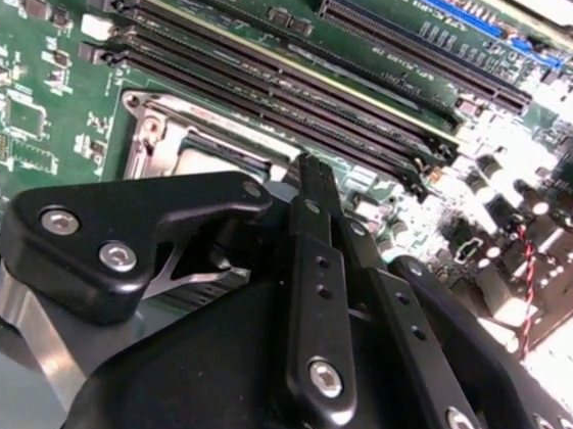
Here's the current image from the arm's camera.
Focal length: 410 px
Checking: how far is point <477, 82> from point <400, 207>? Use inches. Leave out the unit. 2.6
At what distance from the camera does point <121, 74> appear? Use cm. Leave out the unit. 16.8
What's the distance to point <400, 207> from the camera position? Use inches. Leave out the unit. 7.7
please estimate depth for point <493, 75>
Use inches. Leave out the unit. 6.3
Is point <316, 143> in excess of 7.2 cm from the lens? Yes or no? Yes.
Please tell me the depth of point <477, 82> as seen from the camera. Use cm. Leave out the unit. 15.4
